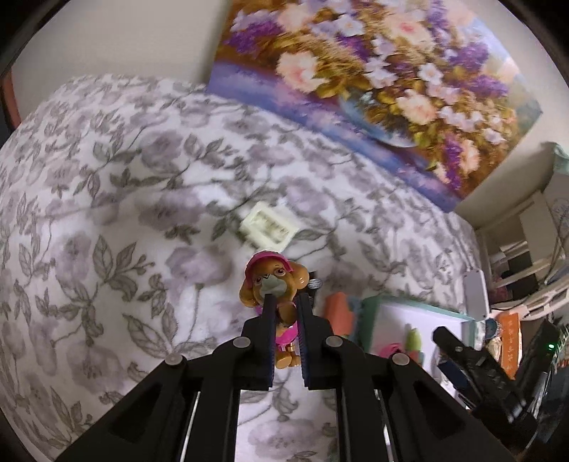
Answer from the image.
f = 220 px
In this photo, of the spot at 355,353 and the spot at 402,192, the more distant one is the spot at 402,192.
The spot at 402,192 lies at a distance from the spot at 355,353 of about 39.6 cm.
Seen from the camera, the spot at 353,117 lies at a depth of 31.6 cm.
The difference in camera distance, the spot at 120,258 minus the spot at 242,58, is -7.9 cm.
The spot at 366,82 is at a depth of 25.9 cm.
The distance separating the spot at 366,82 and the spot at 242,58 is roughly 20.6 cm.
